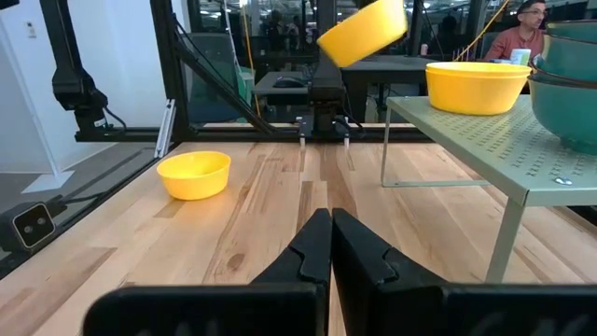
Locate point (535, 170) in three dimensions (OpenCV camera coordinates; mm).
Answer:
(163, 1, 211)

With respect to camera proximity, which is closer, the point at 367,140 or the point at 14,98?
the point at 367,140

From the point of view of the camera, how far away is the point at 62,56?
2.152 feet

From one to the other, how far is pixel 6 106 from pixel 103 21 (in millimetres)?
1048

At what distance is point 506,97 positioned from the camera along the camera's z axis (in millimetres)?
341

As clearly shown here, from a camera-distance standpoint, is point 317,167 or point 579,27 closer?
point 579,27

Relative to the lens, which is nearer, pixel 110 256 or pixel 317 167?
pixel 110 256

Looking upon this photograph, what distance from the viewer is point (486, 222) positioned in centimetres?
42.2

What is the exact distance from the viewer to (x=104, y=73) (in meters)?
2.725

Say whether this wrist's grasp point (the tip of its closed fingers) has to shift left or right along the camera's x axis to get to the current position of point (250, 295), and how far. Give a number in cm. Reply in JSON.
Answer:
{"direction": "left", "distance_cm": 1.7}

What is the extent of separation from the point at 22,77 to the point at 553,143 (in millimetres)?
3019

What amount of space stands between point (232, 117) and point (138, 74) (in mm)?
2545

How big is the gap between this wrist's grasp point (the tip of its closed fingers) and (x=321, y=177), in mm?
455

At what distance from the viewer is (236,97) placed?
731 millimetres

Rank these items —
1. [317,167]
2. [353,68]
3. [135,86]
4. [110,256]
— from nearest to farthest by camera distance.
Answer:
[110,256]
[317,167]
[353,68]
[135,86]

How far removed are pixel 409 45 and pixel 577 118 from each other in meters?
1.378

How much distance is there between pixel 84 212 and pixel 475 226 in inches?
22.22

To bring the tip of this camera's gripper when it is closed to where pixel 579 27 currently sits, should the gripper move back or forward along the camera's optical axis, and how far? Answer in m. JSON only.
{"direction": "forward", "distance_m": 0.091}

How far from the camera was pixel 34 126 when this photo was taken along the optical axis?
2.266m

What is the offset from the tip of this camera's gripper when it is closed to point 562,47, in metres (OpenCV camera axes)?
(0.170, -0.104, 0.101)

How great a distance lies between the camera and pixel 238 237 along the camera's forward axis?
39.6cm

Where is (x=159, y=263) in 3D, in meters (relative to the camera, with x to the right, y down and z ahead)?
(-0.169, 0.110, 0.350)

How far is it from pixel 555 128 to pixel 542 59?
55 mm

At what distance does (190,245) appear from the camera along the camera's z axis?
383 mm

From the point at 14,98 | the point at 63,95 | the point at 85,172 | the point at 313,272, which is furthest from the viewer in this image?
the point at 85,172

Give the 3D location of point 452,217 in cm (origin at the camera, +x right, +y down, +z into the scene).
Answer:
(21.7, 7.0, 43.8)

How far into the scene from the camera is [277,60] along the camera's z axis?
124.99 inches
